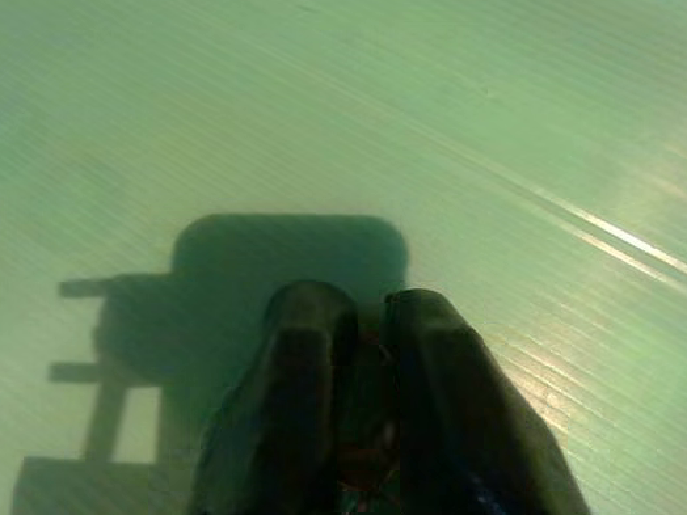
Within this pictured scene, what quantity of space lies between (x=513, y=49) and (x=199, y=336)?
3.83 inches

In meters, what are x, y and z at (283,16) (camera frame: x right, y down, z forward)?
(-0.015, -0.060, 0.129)

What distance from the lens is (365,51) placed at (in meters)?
0.126

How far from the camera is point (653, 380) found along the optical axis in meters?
0.104

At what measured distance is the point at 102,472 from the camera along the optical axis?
103mm

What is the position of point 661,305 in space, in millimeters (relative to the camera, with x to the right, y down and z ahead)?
(65, 10, 108)

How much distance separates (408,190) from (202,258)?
0.048 m

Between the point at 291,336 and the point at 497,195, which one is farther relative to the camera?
the point at 497,195

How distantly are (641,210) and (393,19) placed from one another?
72mm

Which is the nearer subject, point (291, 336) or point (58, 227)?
point (291, 336)

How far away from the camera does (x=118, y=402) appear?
0.107 meters

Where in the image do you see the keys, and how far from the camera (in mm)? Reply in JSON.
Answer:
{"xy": [358, 452], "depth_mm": 90}

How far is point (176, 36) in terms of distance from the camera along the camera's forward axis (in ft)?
0.427

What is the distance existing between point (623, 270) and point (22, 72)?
15.1cm

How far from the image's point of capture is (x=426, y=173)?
11.7 cm

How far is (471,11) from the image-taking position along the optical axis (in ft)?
0.414

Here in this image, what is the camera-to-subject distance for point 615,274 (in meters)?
0.110

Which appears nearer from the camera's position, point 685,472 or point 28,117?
point 685,472
